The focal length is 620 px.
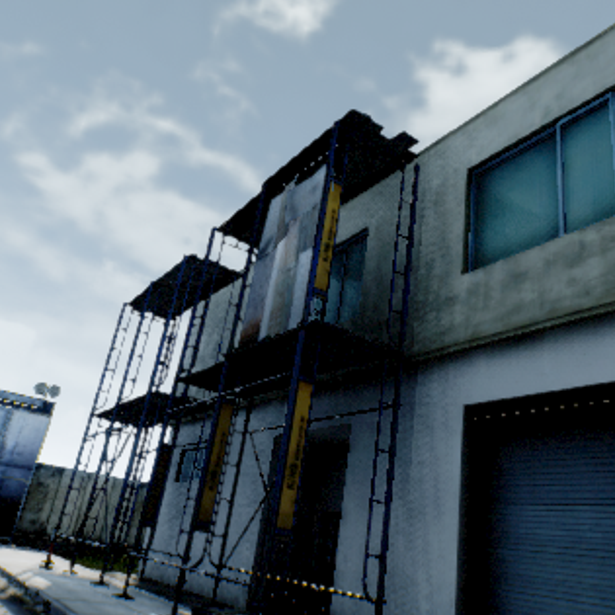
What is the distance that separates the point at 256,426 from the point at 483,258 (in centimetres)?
872

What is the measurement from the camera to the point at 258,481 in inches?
652

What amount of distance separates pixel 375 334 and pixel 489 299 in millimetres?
3308

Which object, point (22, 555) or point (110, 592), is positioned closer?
point (110, 592)

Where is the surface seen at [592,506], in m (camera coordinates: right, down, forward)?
(3.88, 2.64, 8.64)

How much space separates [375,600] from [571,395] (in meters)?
4.30

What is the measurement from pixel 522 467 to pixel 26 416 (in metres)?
25.5

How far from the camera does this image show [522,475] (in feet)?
32.2

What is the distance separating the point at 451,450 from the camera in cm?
1082

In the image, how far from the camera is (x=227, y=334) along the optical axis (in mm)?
21451

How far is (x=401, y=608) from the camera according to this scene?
10.8 m

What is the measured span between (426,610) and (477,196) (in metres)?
7.41

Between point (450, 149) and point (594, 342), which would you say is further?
point (450, 149)

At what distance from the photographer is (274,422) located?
1682cm

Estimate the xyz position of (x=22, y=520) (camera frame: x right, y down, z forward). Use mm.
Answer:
(-12462, 9148, 28858)

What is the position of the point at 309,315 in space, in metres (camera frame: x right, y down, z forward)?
(0.05, 0.07, 10.57)

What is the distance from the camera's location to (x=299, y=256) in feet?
38.4

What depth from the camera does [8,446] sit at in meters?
28.9

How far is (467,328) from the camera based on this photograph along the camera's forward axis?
36.4ft

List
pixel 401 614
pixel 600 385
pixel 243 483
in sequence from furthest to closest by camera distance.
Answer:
1. pixel 243 483
2. pixel 401 614
3. pixel 600 385

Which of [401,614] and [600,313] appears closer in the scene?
[600,313]

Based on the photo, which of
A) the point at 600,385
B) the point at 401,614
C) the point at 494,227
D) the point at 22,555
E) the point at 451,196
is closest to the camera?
the point at 600,385

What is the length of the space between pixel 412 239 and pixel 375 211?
10.5 ft
